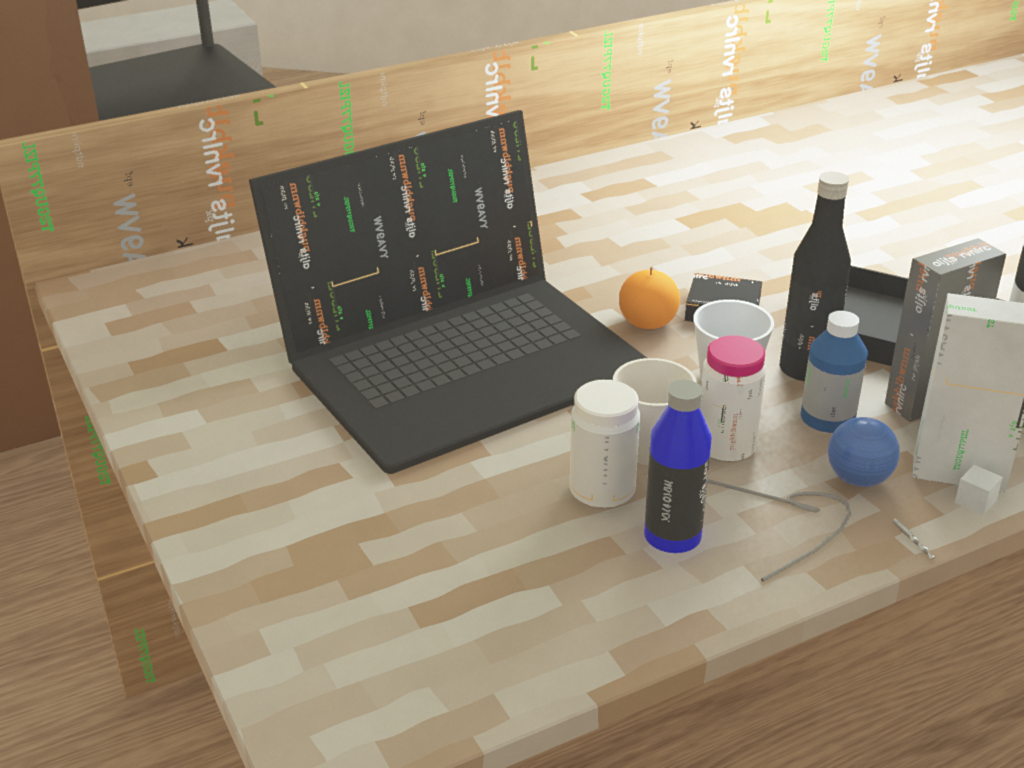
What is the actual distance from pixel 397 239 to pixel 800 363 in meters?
0.468

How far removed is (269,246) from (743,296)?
1.800ft

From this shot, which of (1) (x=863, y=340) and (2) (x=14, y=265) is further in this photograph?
(2) (x=14, y=265)

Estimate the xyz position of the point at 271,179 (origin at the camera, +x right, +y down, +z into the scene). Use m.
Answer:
(-0.254, -0.216, 1.401)

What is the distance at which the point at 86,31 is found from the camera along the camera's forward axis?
3.528m

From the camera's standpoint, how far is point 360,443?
1.354 metres

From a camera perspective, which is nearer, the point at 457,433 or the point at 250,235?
the point at 457,433

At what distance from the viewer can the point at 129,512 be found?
1.877m

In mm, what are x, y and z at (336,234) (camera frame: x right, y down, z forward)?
(-193, -164, 1455)

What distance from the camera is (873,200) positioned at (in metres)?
1.811

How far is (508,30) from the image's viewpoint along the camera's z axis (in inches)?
156.77

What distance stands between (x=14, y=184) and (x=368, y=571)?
0.706m

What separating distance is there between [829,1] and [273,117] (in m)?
0.881

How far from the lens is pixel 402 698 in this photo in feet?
3.546

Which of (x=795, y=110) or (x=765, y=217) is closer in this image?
(x=765, y=217)

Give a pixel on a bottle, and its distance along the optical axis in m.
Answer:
[817, 275], 1.378 m

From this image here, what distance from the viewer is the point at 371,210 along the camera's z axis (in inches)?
57.88

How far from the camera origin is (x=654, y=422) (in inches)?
50.82
